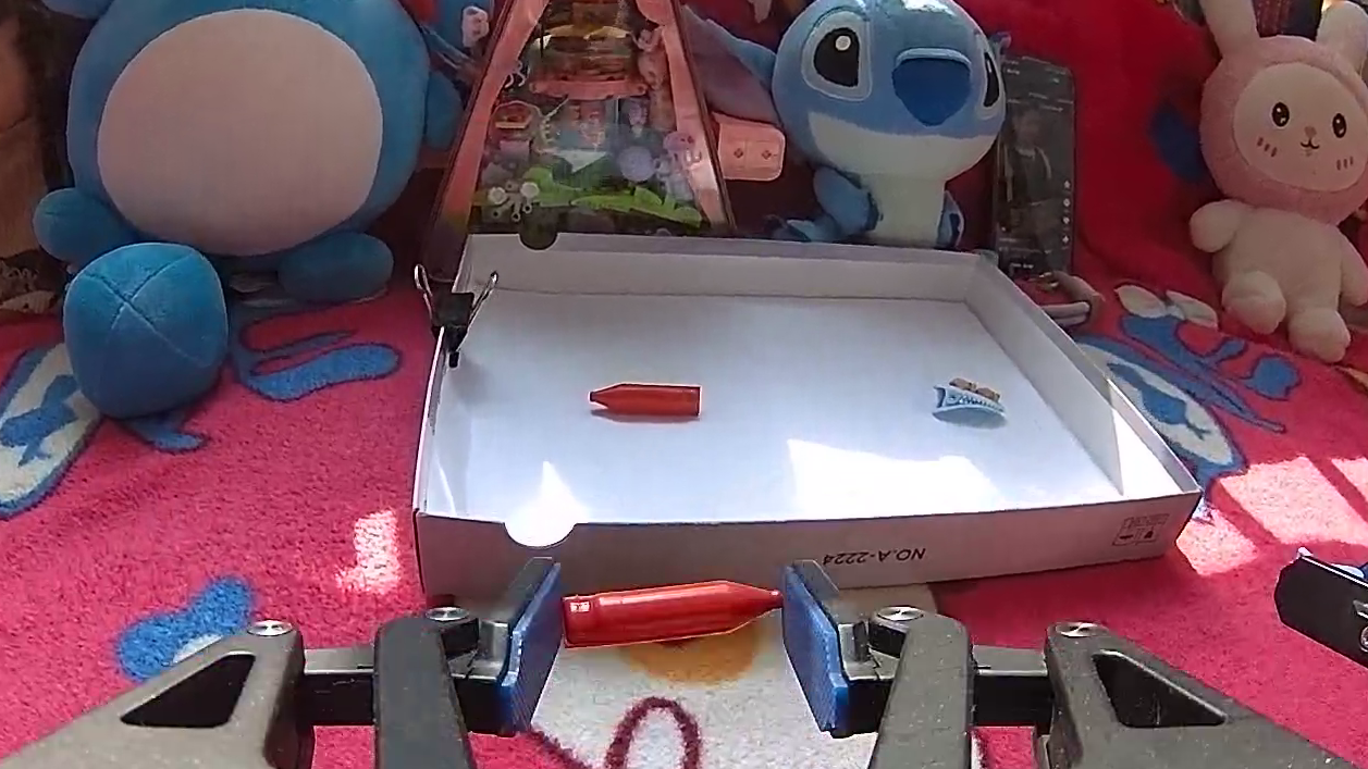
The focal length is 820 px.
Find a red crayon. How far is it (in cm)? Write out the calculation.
Position in the image: (644, 401)
Edges: (589, 400), (700, 403)
Apparent size = √((700 − 589)² + (403 − 400)²) = 111 px
Real size ≈ 4.7 cm
Distance = focal length × real size / apparent size = 820 × 4.7 / 111 = 34.7 cm
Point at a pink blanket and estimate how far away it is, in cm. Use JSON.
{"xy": [84, 522], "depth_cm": 24.6}
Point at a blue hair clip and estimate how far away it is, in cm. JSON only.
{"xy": [970, 401], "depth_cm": 36.9}
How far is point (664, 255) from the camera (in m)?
0.437
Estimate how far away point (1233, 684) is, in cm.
23.9
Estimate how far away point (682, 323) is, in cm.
41.7
